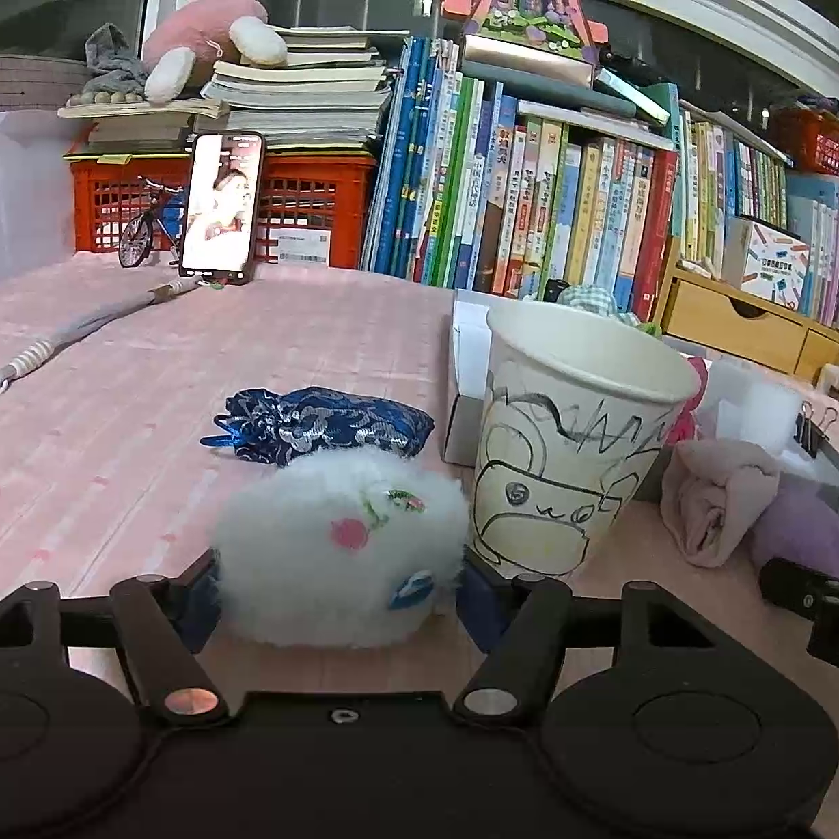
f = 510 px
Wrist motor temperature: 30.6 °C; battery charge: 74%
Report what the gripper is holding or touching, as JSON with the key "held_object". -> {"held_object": "fluffy white plush"}
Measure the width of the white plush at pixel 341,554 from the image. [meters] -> about 0.066 m
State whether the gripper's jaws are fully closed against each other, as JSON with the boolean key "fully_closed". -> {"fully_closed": false}
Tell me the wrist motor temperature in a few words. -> 30.6 °C
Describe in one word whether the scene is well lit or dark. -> Well-lit
